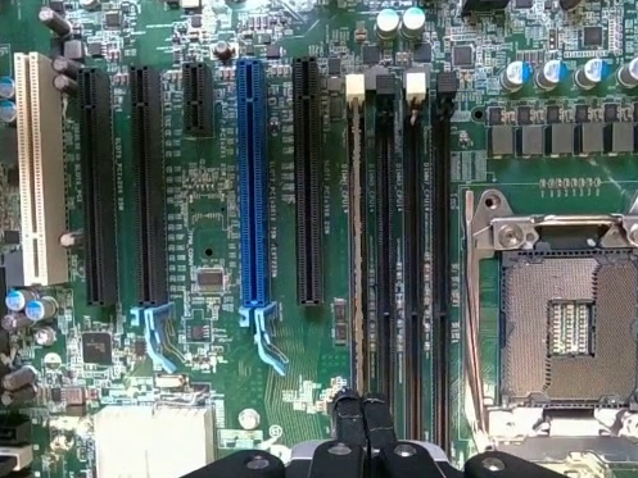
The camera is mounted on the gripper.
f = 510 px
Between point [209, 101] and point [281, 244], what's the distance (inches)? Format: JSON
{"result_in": 2.4}
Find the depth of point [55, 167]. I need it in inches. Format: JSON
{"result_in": 7.6}
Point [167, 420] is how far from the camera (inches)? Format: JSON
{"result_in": 7.5}
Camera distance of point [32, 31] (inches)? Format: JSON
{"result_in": 7.8}
